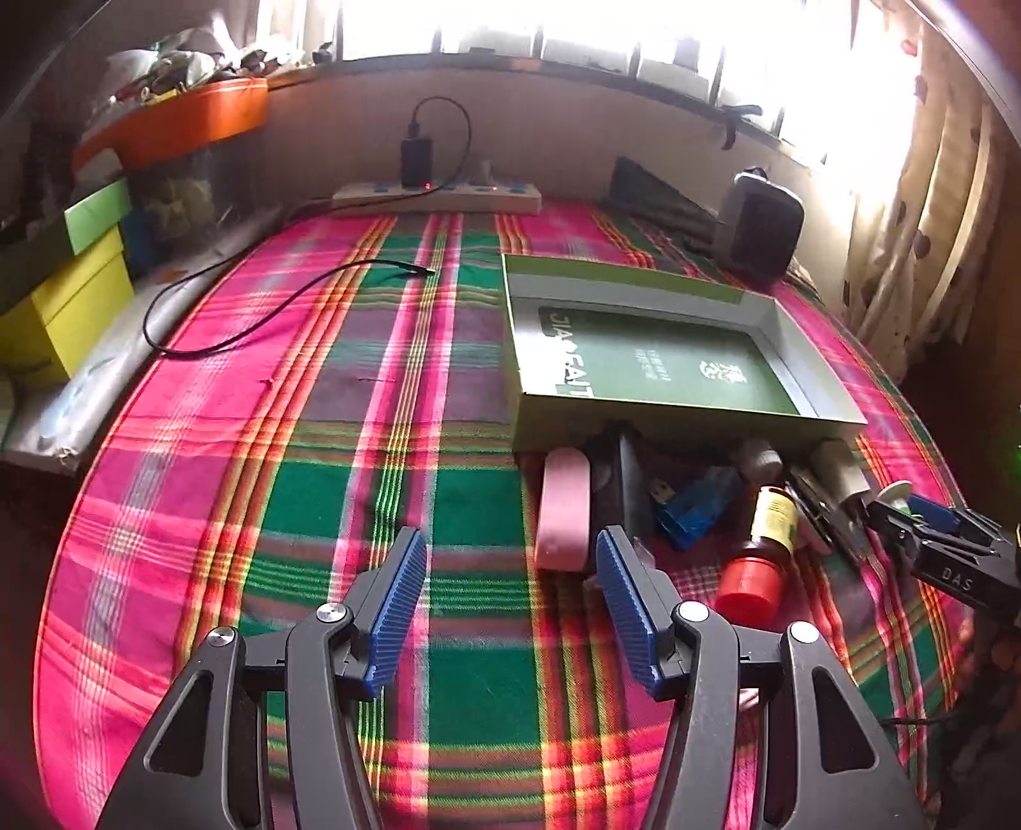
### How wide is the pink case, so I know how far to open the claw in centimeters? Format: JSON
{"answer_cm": 1.9}

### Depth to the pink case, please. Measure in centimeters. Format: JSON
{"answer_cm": 13.3}

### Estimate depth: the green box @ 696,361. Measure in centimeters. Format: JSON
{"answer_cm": 24.9}

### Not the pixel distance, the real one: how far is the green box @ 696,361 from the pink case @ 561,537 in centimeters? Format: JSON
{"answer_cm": 18.2}

